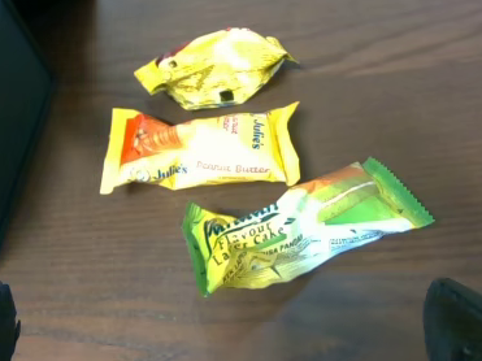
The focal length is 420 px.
[request] Getting the yellow packet seen at (226, 148) to the green packet seen at (339, 211) means moving it which way on screen, right or left?
[reply] right
[request] quick one: does the green packet seen at (339, 211) move right or left to get to the yellow pack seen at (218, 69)?
[reply] left
[request] can you tell me if the yellow packet seen at (226, 148) is down or up from the green packet seen at (339, 211) in the picture?
[reply] up
